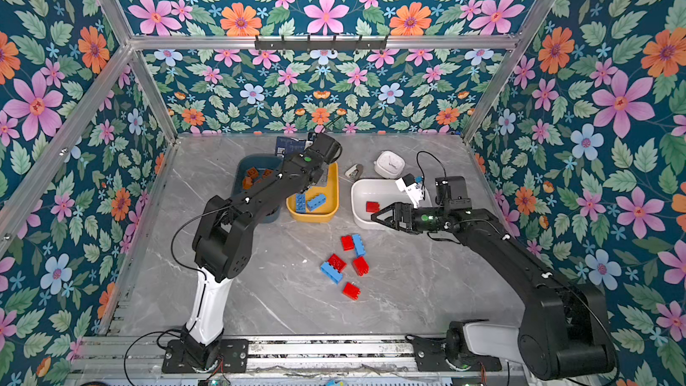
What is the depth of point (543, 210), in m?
0.890
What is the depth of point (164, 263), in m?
0.902
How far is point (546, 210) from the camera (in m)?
0.880
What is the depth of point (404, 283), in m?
0.868
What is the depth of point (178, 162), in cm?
115.6
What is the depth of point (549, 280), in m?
0.456
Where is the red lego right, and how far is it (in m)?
(358, 264), 0.881 m
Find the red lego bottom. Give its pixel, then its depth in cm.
(349, 290), 85.3 cm
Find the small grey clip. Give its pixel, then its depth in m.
(354, 172), 1.087 m
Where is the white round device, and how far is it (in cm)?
(389, 165), 108.8 cm
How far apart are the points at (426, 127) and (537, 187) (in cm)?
44.2
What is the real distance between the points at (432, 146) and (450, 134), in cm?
12.9
